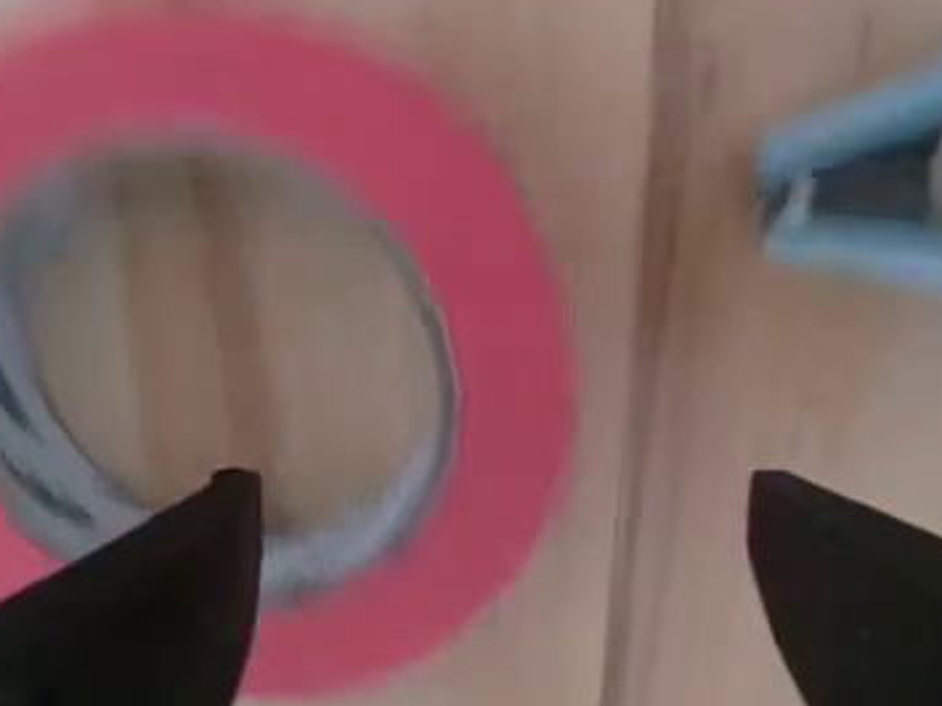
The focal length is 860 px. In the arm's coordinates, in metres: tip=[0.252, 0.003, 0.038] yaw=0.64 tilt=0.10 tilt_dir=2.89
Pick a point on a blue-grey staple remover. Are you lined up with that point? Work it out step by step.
Blue-grey staple remover: at (879, 184)
Where the gripper would land: (512, 436)
Error right in the image ≈ 0.056 m
Error up in the image ≈ 0.040 m
Image right, in the arm's axes = (cos(yaw), sin(yaw)) = (cos(0.64), sin(0.64)) = (0.802, 0.597)
Image up, in the arm's axes = (-sin(yaw), cos(yaw)) = (-0.597, 0.802)
Move = error right × image right + error up × image up = 0.056 × (0.802, 0.597) + 0.040 × (-0.597, 0.802) = (0.021, 0.066) m
New position = tip + move = (0.252, 0.003) + (0.021, 0.066) = (0.273, 0.069) m
Distance to move = √(0.021² + 0.066²) = 0.069 m
Lined up (within 0.02 m)? 0.069 ≥ 0.02, so no
